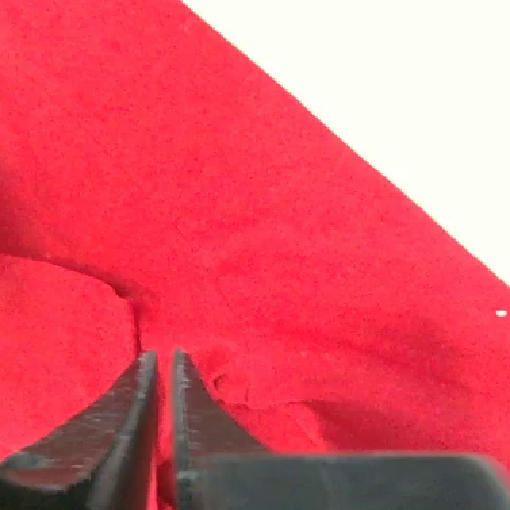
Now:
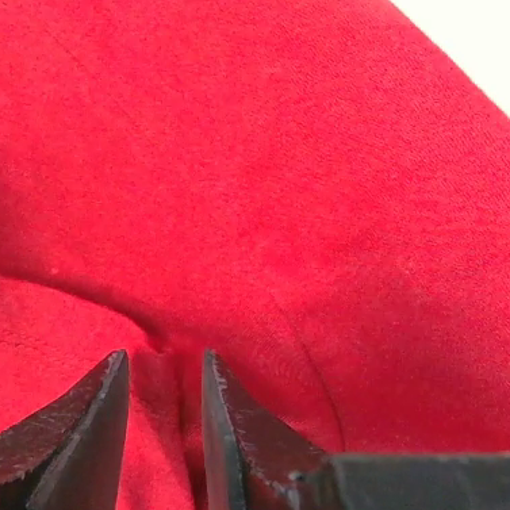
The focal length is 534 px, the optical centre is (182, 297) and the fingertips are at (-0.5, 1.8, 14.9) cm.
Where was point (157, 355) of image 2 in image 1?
[126, 304]
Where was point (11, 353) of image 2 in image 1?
[17, 311]
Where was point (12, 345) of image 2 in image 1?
[19, 305]
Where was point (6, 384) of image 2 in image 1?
[13, 334]
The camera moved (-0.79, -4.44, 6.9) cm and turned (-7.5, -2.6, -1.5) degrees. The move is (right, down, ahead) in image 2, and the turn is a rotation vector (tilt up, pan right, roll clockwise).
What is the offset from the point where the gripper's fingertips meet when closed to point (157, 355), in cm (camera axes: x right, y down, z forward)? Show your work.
Same point in image 1: (126, 304)
Lens distortion: small
With the camera's turn undone = (126, 304) rotated by (7.5, 2.6, 1.5) degrees = (151, 233)
Disparity in y = 233 - 355 = -122 px
Pixels from centre = 233 - 297 = -64 px
Depth = (focal length × move down - pixels from centre × move ahead) / disparity = (534 × (-4.44) - (-64) × 6.9) / (-122) = (-2370.96 - (-441.6)) / (-122) = -1929.36 / (-122) = 15.8 cm
Right of the camera = (x - centre x) × depth / focal length = (157 - 182) × 15.8 / 534 = -0.7 cm
Down from the camera = (y - centre y) × depth / focal length = (355 - 297) × 15.8 / 534 = 1.7 cm
Offset = (right, down, depth) - fingertips = (-0.7, 1.7, 15.8) - (-0.5, 1.8, 14.9) = (-0.2, -0.1, 0.9) cm
If I closed now, would that point be between the fingertips? maybe
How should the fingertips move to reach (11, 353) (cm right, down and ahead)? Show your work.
Same point in image 1: (17, 311)
Lens distortion: small
With the camera's turn undone = (17, 311) rotated by (7.5, 2.6, 1.5) degrees = (43, 237)
Disparity in y = 237 - 353 = -116 px
Pixels from centre = 237 - 297 = -60 px
Depth = (focal length × move down - pixels from centre × move ahead) / disparity = (534 × (-4.44) - (-60) × 6.9) / (-116) = (-2370.96 - (-414)) / (-116) = -1956.96 / (-116) = 16.9 cm
Right of the camera = (x - centre x) × depth / focal length = (11 - 182) × 16.9 / 534 = -5.4 cm
Down from the camera = (y - centre y) × depth / focal length = (353 - 297) × 16.9 / 534 = 1.8 cm
Offset = (right, down, depth) - fingertips = (-5.4, 1.8, 16.9) - (-0.5, 1.8, 14.9) = (-4.9, 0.0, 2.0) cm
If I closed now, would that point be between the fingertips? maybe
